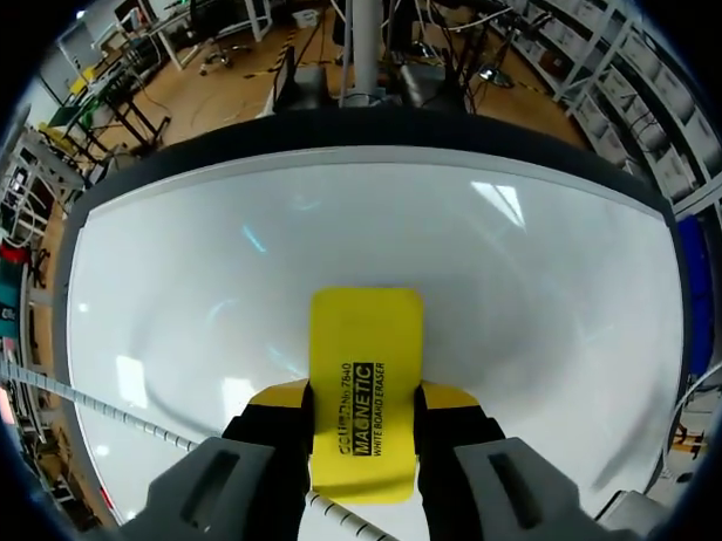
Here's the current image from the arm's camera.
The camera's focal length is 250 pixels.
Input: What's the camera depth reading for the yellow eraser at (366, 341)? [centimeters] No need to be exact. Reply in plain English.
Output: The camera is 9 centimeters from the yellow eraser at (366, 341).
Input: Based on this photo, what's the distance between the yellow eraser at (366, 341) and the spot at (178, 269)? [centimeters] No need to be exact. Reply in plain English.
Output: The distance is about 14 centimeters.
Input: how about the spot at (537, 237), is it farther than 30 centimeters from the camera
Write 1 for yes and 0 for no.
Output: 0
